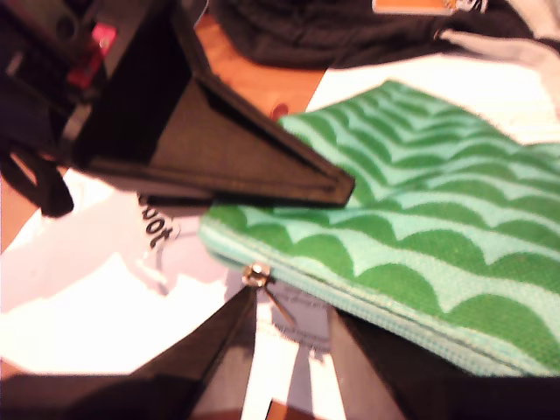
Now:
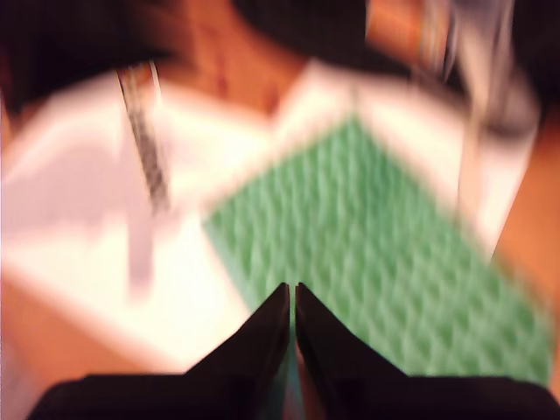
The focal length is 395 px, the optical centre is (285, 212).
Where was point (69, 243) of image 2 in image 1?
[67, 287]
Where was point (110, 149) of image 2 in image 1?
hidden
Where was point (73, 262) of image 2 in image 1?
[70, 306]
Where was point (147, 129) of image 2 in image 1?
hidden
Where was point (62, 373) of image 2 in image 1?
out of view
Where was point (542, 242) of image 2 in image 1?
out of view
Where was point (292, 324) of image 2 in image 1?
on the gripper
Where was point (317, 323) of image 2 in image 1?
on the gripper
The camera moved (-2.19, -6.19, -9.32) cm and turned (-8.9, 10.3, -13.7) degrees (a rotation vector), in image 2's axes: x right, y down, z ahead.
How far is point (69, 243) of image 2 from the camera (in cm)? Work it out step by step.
Match in image 1: (67, 287)
Lens distortion: small
With the camera's turn undone = (67, 287) rotated by (8.9, -10.3, 13.7) degrees = (-40, 162)
Parallax in x = -40 - 69 = -109 px
Pixels from centre = -40 - 285 = -325 px
Depth = (focal length × move right - pixels from centre × move ahead) / parallax = (395 × (-2.19) - (-325) × (-9.32)) / (-109) = (-865.05 - 3029) / (-109) = -3894.05 / (-109) = 35.7 cm
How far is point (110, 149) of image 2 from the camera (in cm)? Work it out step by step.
Match in image 1: hidden, so can't triangulate
Estimated depth ≈ 40.9 cm
